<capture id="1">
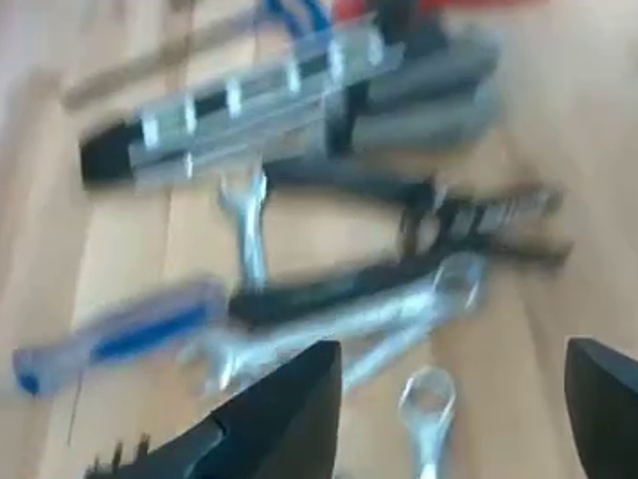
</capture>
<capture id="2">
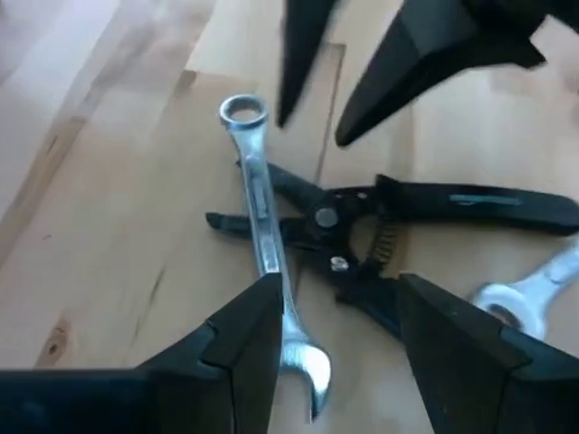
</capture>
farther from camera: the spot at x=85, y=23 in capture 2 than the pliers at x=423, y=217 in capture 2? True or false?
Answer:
true
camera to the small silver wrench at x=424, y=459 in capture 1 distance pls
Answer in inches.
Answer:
8.7
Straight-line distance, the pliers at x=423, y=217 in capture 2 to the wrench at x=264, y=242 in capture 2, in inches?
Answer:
2.8
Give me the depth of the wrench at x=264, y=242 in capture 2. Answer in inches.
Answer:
6.2
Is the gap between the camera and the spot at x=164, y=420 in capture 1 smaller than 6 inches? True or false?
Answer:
false
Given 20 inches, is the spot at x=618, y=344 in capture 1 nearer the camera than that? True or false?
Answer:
true
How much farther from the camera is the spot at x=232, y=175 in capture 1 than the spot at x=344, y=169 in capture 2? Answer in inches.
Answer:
6.0
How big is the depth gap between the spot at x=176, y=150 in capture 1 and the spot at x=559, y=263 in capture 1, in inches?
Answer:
3.8
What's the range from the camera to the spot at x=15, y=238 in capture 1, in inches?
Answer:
14.0
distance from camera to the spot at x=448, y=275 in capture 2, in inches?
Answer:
6.3
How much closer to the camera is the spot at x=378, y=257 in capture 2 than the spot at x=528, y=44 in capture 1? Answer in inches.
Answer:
6.9
